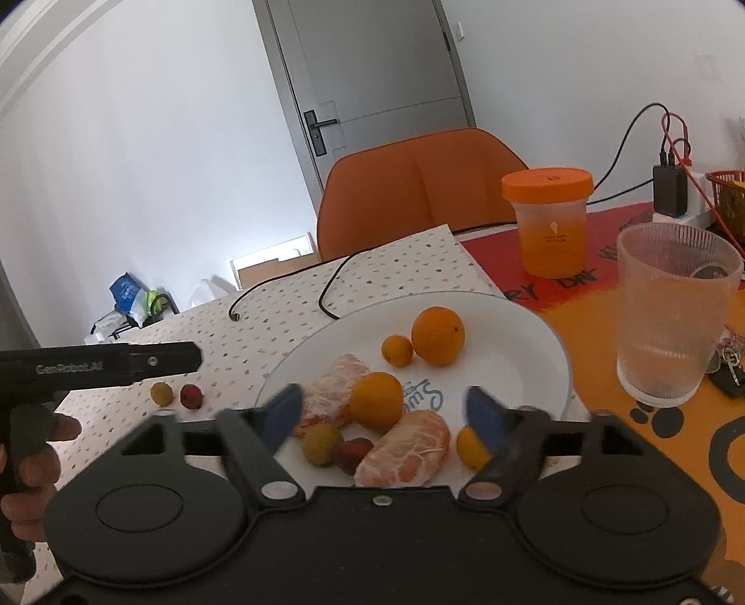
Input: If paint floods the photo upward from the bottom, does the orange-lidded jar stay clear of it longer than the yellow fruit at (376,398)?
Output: yes
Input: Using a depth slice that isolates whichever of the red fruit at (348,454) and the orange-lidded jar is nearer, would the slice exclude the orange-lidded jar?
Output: yes
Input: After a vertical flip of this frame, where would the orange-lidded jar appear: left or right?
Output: right
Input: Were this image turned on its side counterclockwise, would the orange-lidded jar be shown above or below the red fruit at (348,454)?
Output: above
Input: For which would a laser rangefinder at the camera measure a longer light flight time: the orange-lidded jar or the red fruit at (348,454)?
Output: the orange-lidded jar
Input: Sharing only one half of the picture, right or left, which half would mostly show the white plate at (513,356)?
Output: right
